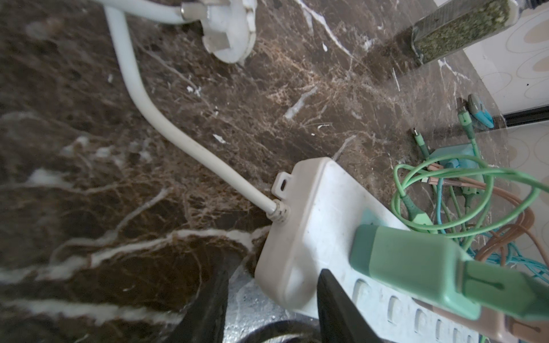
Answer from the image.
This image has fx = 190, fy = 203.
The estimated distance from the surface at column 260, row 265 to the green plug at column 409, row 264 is 7 cm.
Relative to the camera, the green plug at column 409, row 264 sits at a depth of 9 cm.
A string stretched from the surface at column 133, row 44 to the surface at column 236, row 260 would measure 11 cm.
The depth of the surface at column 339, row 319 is 7 cm.
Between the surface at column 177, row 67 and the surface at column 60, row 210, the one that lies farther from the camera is the surface at column 177, row 67.
